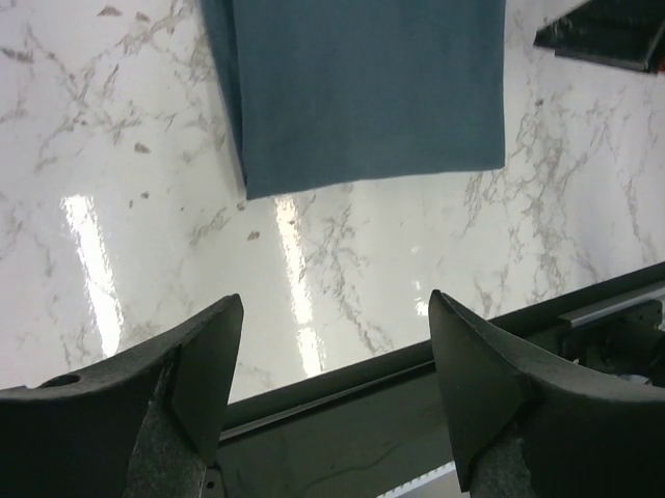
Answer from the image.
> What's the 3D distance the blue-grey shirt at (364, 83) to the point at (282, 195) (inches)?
4.6
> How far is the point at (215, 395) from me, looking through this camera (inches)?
4.6
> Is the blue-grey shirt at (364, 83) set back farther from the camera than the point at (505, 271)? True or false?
False
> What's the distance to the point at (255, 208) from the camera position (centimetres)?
33.2
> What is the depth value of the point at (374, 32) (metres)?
0.342
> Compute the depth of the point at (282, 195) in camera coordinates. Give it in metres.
0.340
